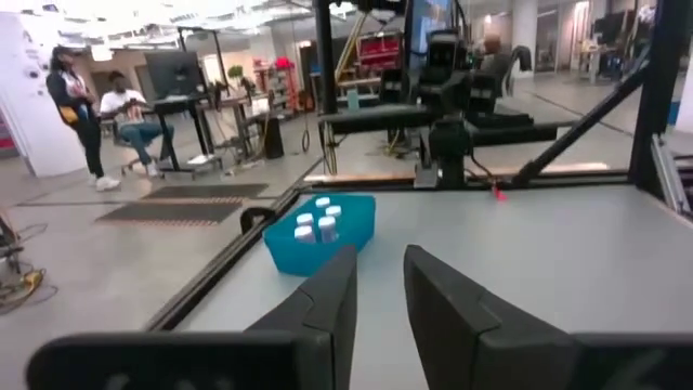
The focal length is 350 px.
est. distance the spot at (365, 236) to the teal bin located at (322, 230) (millimeters): 78
the teal bin located at (322, 230) vs the spot at (305, 308) farther: teal bin located at (322, 230)
farther one between the spot at (257, 67) and the spot at (365, 236): spot at (257, 67)
the spot at (252, 286) camera distance (millimeters): 532
estimated depth of the spot at (29, 152) (millimeters): 4153
the spot at (29, 152) to the spot at (252, 286) straight line (millimeters): 5210
the spot at (651, 143) camera range (millimeters): 648
the spot at (651, 143)–the spot at (257, 67) distance (millimeters): 4387
